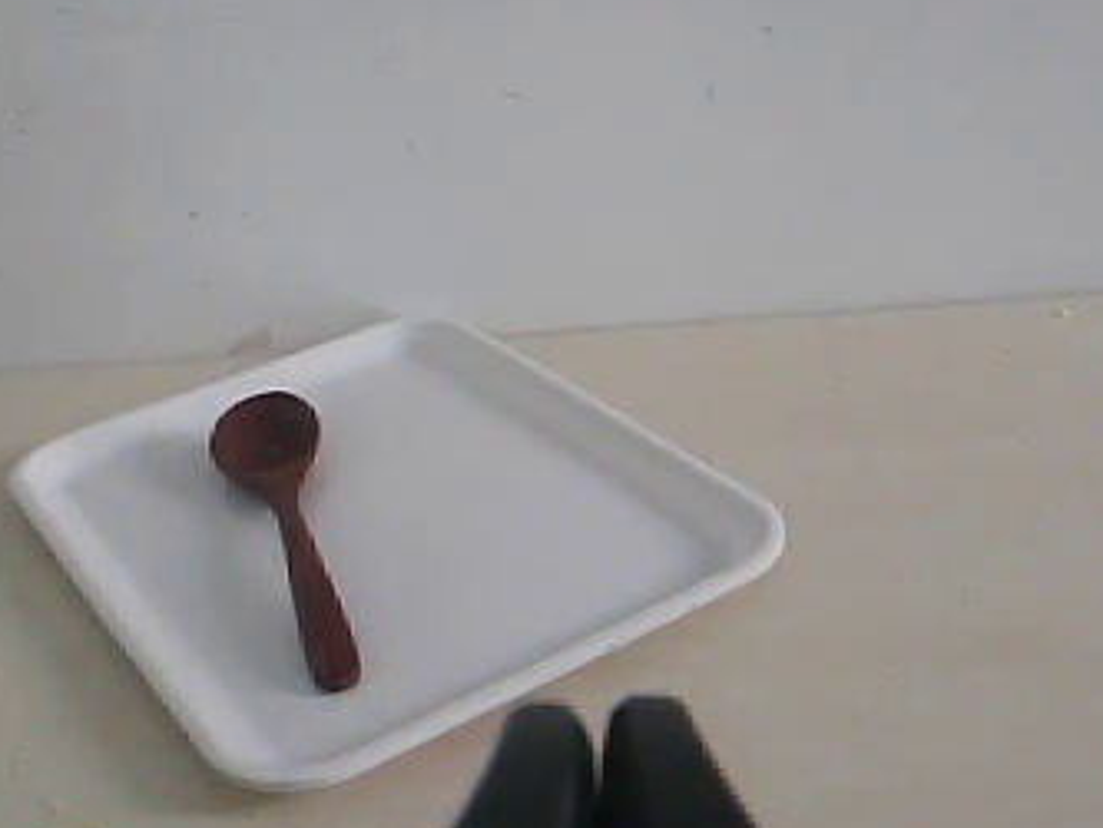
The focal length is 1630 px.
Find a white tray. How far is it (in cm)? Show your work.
Pixel: (515, 531)
Edges: (124, 647), (614, 412)
Size in the image = sqrt((614 - 124)^2 + (647 - 412)^2) = 543 px
Actual size: about 19.5 cm
Depth = focal length * actual size / size in the image = 1630 * 19.5 / 543 = 58.5 cm
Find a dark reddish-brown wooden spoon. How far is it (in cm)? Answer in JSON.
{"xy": [263, 448], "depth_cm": 60.2}
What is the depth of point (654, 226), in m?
0.68
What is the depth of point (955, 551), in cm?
52.1
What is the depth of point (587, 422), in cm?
60.7
